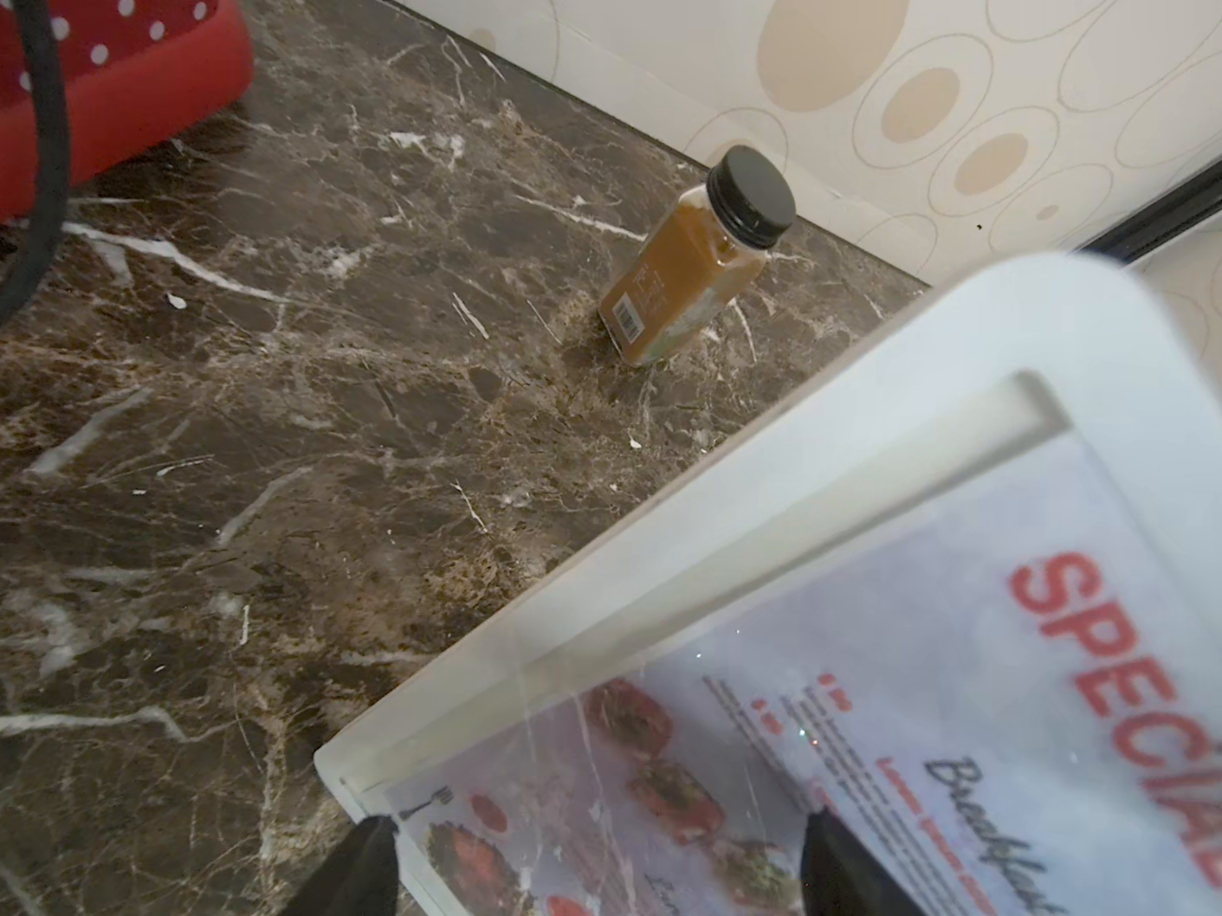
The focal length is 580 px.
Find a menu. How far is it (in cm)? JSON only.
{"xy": [981, 687], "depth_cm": 7.3}
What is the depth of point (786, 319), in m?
0.440
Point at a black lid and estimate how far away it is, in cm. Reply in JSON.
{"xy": [751, 196], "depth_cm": 25.3}
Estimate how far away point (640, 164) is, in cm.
40.8
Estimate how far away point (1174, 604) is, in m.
0.061
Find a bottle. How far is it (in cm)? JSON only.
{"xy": [699, 261], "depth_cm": 27.4}
